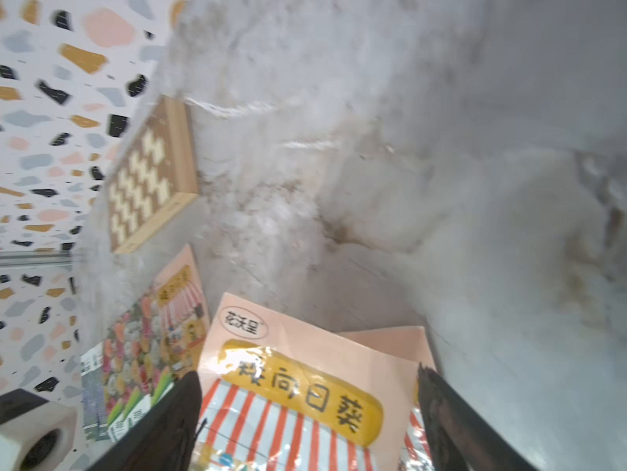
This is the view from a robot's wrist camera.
Question: how much left or right till im lined up with the chessboard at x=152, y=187
Measure in m.
Answer: 0.203 metres to the left

Question: Along the approach axis, how far is the chessboard ahead of the jaws in m?
Answer: 0.258 metres

